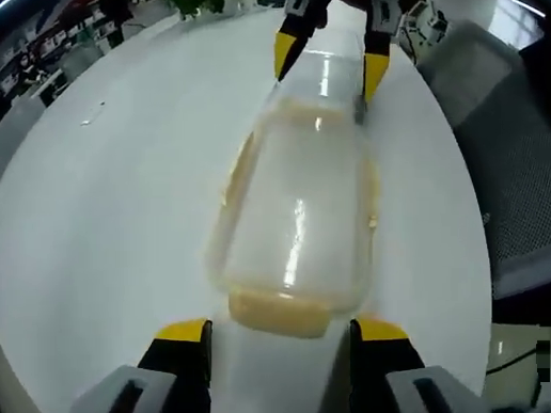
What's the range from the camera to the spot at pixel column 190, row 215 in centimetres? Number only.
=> 17.3
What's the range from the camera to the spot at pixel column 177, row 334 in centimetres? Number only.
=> 8.3
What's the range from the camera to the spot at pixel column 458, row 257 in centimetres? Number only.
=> 13.6
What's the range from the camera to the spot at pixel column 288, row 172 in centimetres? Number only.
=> 18.6
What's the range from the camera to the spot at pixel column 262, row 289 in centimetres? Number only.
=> 14.0
